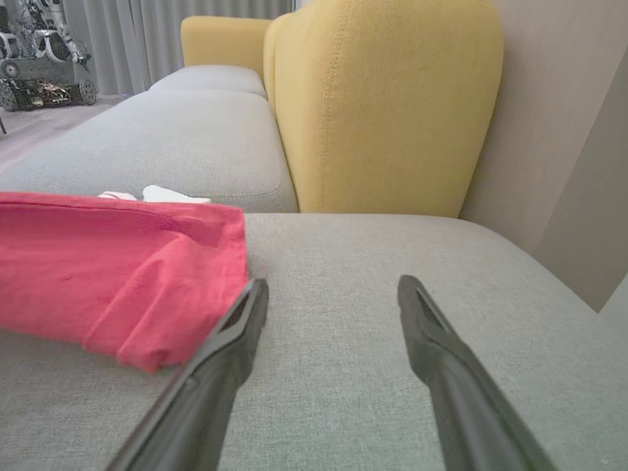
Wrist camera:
Input: I'm trying to tell which is farther from the camera, point <579, 108> or point <535, 330>. Use a full sentence.
Output: In terms of distance to the camera, between point <579, 108> and point <535, 330> the larger belongs to point <579, 108>.
Input: Give the depth of point <437, 322> relative to the camera. Use a full sentence.
Output: From where the picture was taken, point <437, 322> is about 8.4 cm away.
Input: Depth ordering question: point <35, 40> in front of point <360, 225> relative to the camera?
Output: No
